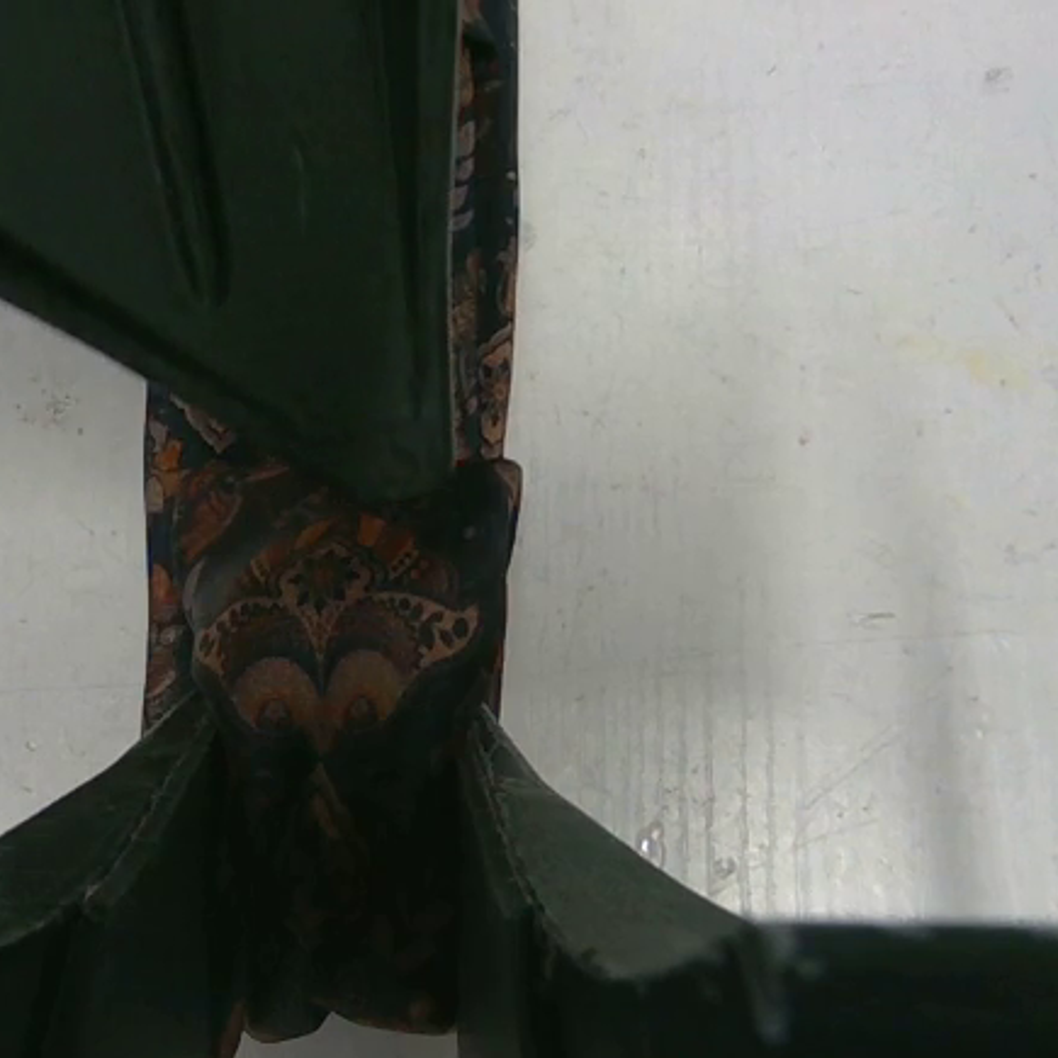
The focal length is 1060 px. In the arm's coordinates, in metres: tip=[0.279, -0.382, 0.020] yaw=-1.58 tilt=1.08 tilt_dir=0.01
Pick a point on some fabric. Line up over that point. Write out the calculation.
Fabric: pixel (324, 597)
Where the gripper would land: (345, 716)
Offset right in the image: about -0.001 m
Offset up in the image: about 0.012 m
Image right, in the arm's axes = (cos(yaw), sin(yaw)) = (cos(-1.58), sin(-1.58)) = (-0.009, -1.000)
Image up, in the arm's axes = (-sin(yaw), cos(yaw)) = (1.000, -0.009)
Move = offset right * image right + offset up * image up = -0.001 * (-0.009, -1.000) + 0.012 * (1.000, -0.009) = (0.012, 0.001) m
Target = tip + move = (0.279, -0.382) + (0.012, 0.001) = (0.291, -0.381) m
Distance to move = sqrt(0.012^2 + 0.001^2) = 0.012 m
Lined up before the move (within 0.02 m)? 0.012 < 0.02, so yes
